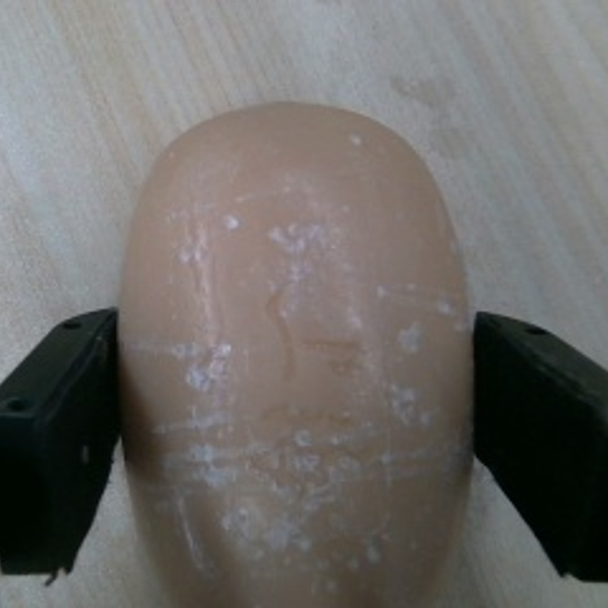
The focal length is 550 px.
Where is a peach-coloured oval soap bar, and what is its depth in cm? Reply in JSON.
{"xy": [297, 350], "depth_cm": 7.1}
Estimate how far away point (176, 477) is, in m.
0.074
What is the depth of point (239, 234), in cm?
7.4
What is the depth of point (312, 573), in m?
0.070
